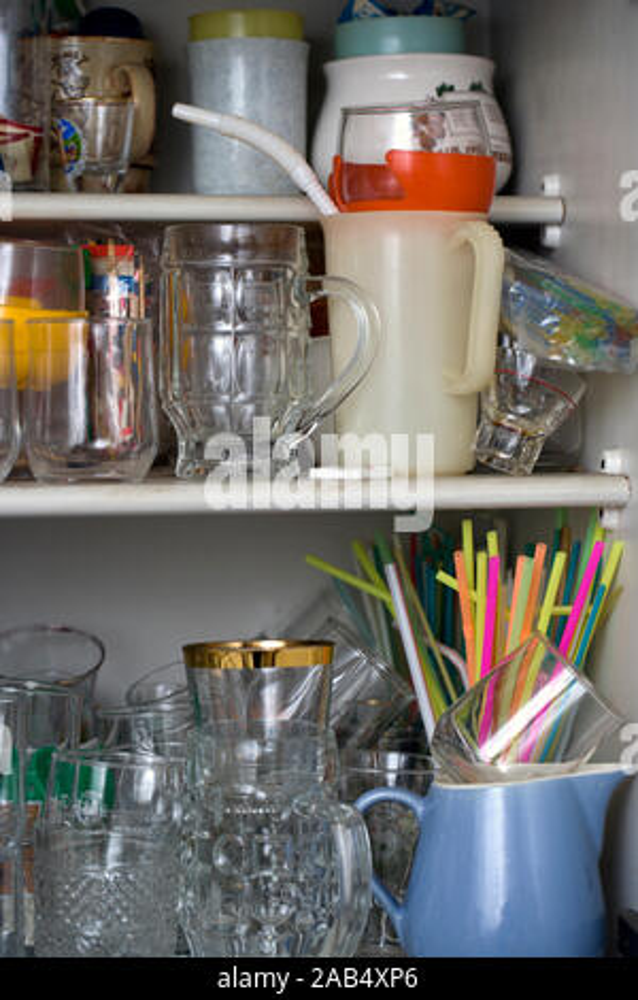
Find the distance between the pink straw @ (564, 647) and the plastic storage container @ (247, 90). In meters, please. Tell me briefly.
Around 0.44 m.

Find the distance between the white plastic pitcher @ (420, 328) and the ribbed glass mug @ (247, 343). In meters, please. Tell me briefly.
Around 0.11 m.

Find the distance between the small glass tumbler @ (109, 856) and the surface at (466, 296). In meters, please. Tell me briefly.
Around 0.41 m.

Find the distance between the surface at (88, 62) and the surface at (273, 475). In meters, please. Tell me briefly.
Around 0.35 m.

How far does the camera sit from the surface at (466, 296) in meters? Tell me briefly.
Close to 1.36 m.

